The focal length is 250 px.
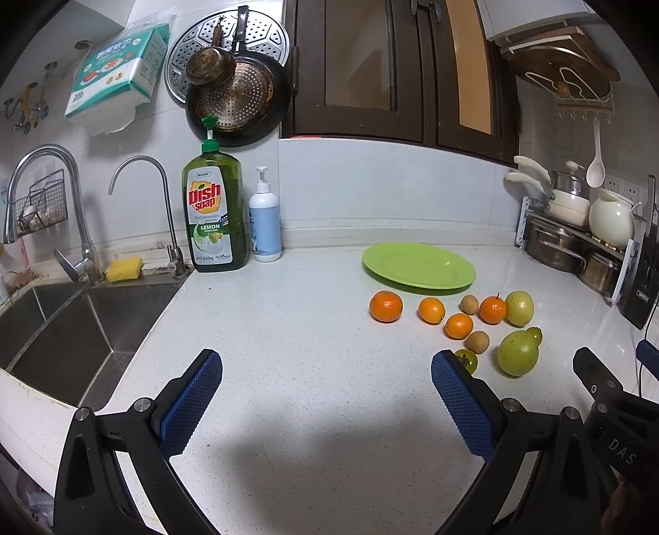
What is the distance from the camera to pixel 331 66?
1.541 feet

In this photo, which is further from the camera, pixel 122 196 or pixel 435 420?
pixel 122 196

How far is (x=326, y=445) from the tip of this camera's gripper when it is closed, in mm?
99

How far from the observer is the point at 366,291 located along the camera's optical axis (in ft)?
1.290

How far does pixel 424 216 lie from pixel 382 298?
38.7 cm

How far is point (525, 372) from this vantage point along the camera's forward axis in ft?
0.632

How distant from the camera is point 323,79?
0.476 meters

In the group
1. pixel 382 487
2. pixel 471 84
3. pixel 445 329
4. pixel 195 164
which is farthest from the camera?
pixel 471 84

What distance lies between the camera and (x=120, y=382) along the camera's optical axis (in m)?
0.192

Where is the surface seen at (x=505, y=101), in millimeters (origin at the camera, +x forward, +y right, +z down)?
(512, 589, -586)

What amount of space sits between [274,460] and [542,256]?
776mm

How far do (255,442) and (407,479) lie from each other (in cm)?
11.9

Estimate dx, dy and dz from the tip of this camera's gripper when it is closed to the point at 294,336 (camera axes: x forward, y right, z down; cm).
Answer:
(15.9, -3.7, 3.2)

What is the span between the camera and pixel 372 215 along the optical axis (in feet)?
1.900

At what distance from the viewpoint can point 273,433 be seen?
173 millimetres

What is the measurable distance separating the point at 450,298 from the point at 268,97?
49.8 cm

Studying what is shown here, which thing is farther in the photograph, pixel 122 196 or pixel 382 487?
pixel 122 196

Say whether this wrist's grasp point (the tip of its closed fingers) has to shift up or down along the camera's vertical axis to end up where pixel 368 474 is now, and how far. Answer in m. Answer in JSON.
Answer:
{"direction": "down", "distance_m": 0.105}

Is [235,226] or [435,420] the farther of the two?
[235,226]

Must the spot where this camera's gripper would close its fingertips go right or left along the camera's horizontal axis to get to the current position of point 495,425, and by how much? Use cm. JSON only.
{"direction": "right", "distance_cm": 5.2}

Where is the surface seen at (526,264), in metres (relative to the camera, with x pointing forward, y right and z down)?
(0.518, 0.531, -0.041)

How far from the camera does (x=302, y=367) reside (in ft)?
0.804

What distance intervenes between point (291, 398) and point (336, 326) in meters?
0.122

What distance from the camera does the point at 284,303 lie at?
0.358 metres

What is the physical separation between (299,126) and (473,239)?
551 mm

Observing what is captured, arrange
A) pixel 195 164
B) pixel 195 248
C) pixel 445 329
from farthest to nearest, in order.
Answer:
pixel 195 248 → pixel 195 164 → pixel 445 329

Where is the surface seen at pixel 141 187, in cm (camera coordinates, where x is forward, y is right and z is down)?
(45.5, -44.0, -22.1)
